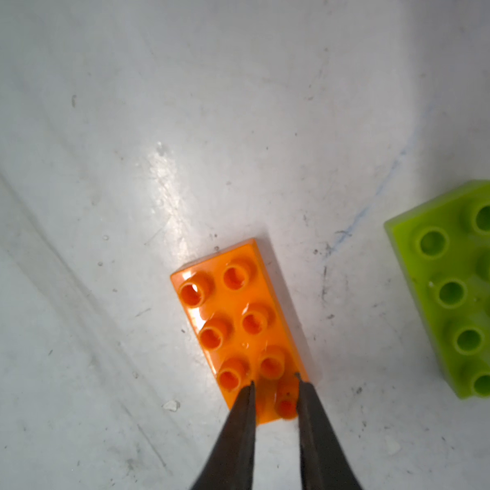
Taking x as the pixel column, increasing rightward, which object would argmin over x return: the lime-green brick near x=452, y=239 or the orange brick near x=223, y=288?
The orange brick.
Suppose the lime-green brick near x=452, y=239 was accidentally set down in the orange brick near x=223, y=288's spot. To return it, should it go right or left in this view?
Right.
